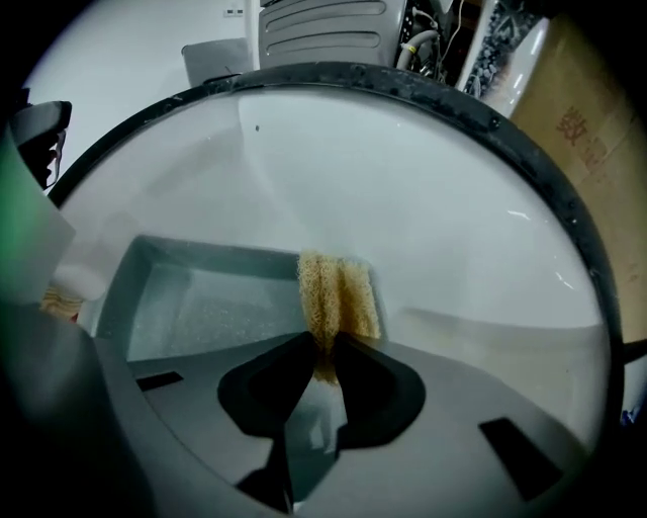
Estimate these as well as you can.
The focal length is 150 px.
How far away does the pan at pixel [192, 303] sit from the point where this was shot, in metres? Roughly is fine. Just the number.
0.09
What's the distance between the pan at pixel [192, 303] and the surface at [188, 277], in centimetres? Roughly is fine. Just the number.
2
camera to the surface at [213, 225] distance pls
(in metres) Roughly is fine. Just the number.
0.12
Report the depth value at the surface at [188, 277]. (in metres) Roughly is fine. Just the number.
0.10
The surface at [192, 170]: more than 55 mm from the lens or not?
Yep
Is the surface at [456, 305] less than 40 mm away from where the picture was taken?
Nope
